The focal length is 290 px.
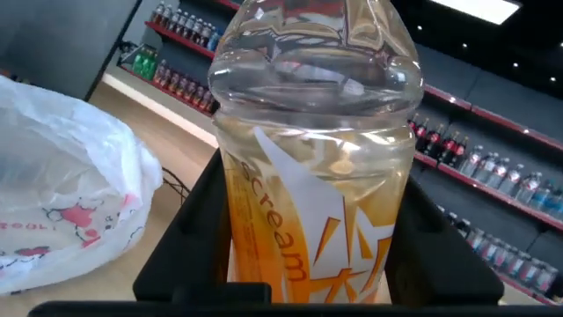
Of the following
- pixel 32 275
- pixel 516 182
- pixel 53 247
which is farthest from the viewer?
pixel 516 182

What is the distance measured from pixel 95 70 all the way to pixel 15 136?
219 millimetres

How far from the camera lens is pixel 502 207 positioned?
5.526ft

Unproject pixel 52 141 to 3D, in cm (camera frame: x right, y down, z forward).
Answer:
(-32.4, -2.6, 40.5)

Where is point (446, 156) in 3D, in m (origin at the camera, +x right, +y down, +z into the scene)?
(0.981, -0.018, 1.692)

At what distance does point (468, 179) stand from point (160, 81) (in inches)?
82.74

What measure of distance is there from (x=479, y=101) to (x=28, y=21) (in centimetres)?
223.2

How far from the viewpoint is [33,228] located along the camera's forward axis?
0.360 meters

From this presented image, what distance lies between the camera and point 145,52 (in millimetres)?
2115

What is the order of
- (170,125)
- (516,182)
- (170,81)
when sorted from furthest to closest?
(170,81) > (516,182) > (170,125)

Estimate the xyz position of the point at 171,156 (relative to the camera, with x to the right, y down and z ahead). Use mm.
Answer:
(-248, -7, 649)

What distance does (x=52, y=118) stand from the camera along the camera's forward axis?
38.7 centimetres

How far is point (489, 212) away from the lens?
1706 mm

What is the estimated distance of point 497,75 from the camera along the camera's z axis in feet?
6.092

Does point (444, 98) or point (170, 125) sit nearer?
point (170, 125)

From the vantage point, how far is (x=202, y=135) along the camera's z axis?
509 mm

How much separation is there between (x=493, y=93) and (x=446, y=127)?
398 mm

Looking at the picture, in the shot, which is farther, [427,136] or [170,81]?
[170,81]

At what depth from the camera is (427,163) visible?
70.32 inches

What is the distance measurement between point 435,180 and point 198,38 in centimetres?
185.5

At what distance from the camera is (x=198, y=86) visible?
79.73 inches

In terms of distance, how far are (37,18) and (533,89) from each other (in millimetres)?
2433

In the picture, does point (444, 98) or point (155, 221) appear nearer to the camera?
point (155, 221)
